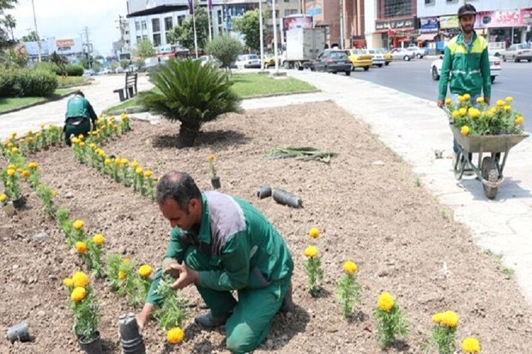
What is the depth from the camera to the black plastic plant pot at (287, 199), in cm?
543.4
